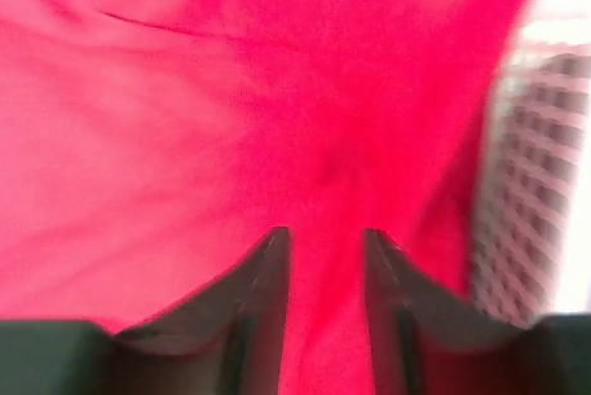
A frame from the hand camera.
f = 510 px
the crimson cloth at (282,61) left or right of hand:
left
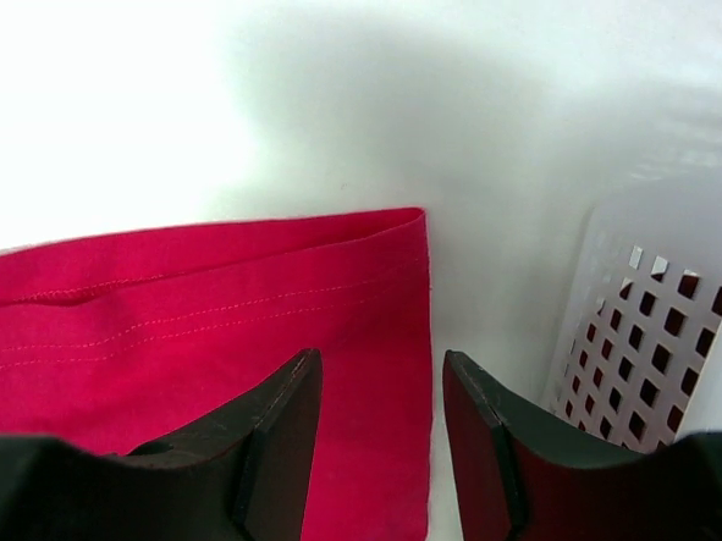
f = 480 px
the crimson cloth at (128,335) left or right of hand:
left
